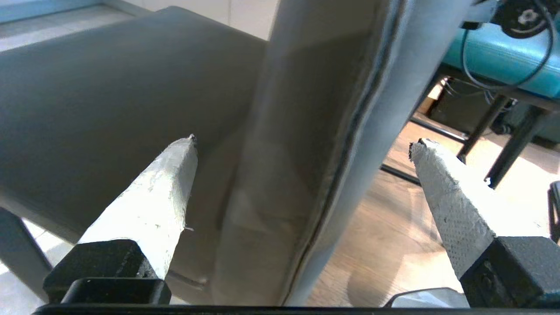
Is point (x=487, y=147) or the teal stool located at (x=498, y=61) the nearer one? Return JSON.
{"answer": "teal stool located at (x=498, y=61)"}
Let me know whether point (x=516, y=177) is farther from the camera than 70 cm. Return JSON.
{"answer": true}
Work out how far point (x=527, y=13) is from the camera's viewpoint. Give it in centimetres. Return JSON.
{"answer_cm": 35.9}
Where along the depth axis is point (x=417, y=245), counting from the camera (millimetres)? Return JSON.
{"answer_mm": 979}
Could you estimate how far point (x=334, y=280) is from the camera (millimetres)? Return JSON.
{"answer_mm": 824}
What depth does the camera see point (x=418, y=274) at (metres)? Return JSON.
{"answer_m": 0.899}
